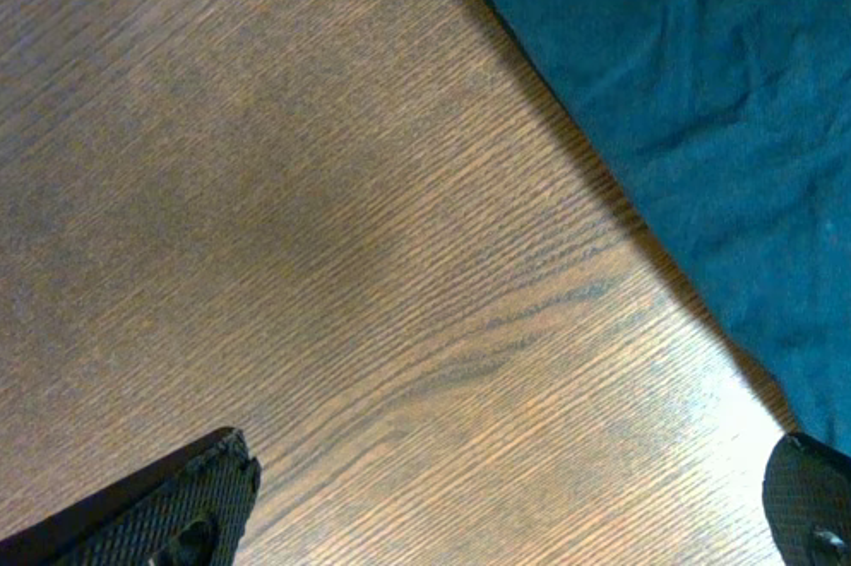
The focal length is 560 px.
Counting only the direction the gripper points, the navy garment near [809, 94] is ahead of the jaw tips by 12.0 cm.
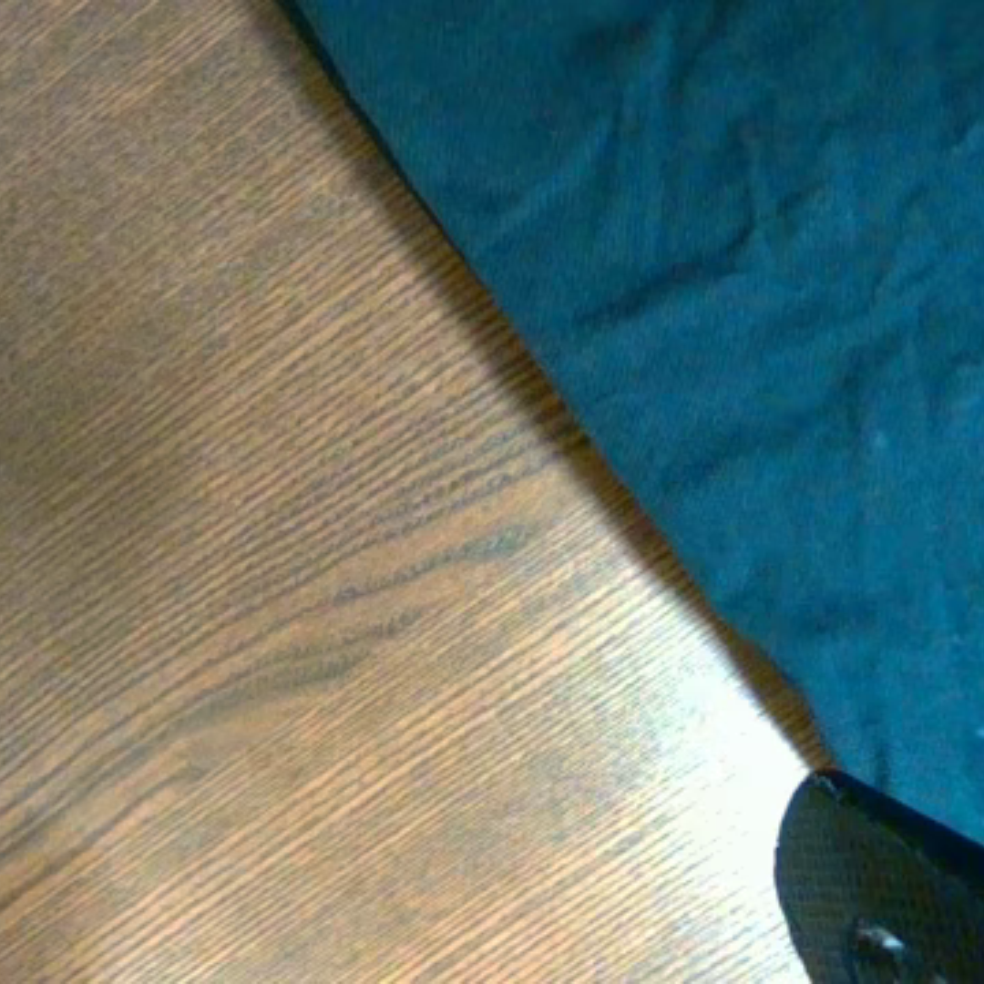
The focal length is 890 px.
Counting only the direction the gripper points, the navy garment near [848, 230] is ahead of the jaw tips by 12.0 cm.
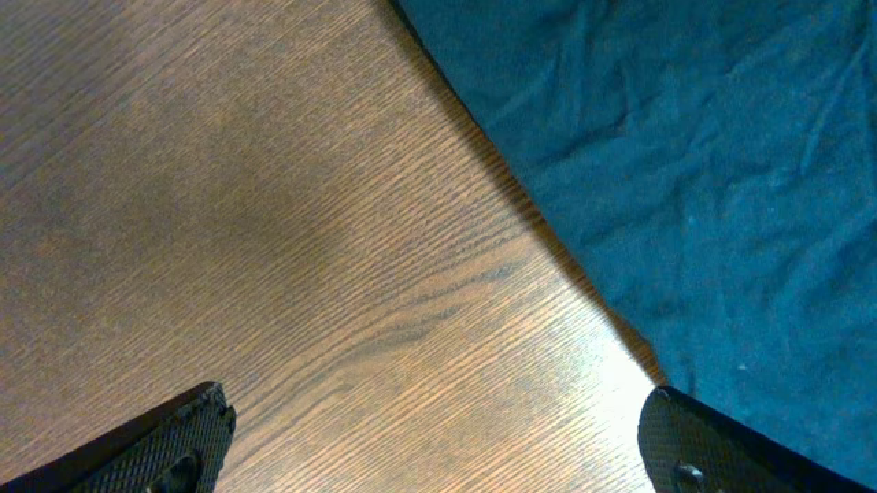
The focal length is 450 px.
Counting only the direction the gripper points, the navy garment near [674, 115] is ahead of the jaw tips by 12.0 cm.
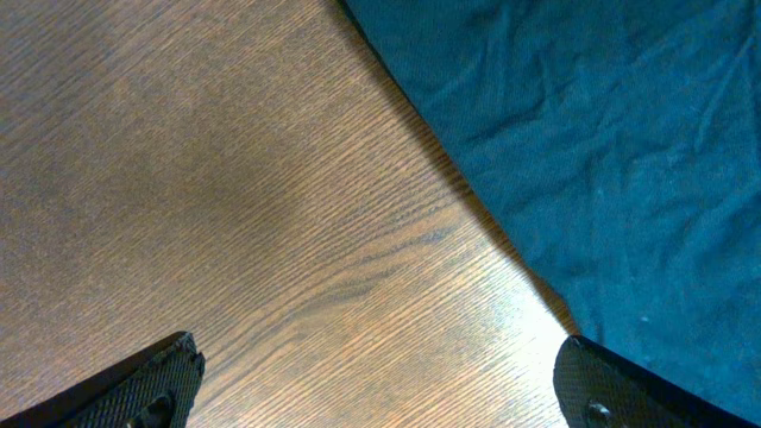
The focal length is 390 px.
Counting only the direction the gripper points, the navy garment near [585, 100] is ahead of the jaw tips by 12.0 cm.
